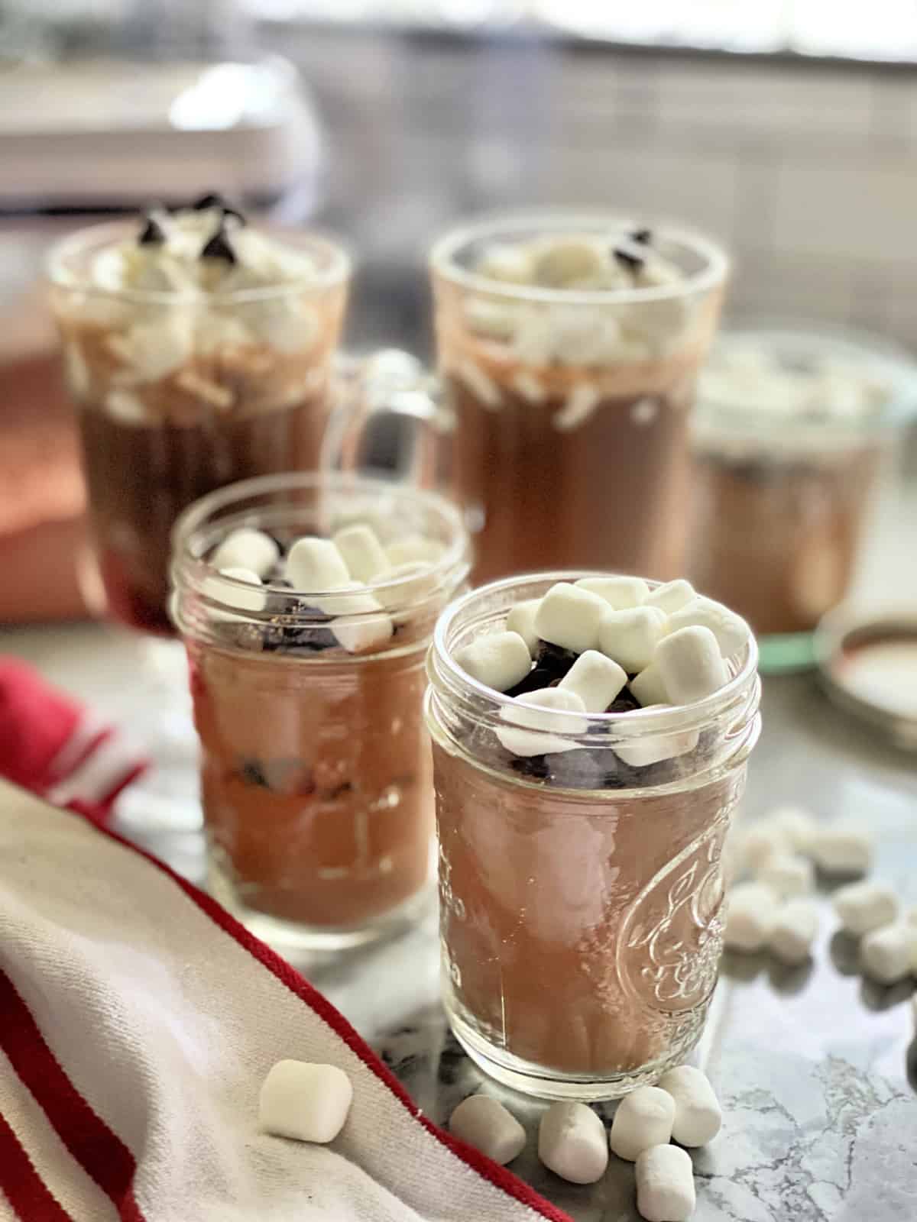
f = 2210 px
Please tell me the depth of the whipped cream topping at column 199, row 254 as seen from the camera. Approximately 54.0 centimeters.
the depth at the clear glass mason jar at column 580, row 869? Approximately 43.3 centimeters.
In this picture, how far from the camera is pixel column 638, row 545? Approximately 57.1 centimeters.
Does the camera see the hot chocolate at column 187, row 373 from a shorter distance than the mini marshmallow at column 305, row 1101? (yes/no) No.
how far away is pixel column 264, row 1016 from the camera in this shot Approximately 46.4 centimeters.
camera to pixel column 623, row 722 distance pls Approximately 42.1 centimeters.
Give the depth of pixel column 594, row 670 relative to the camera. Approximately 42.9 centimeters.
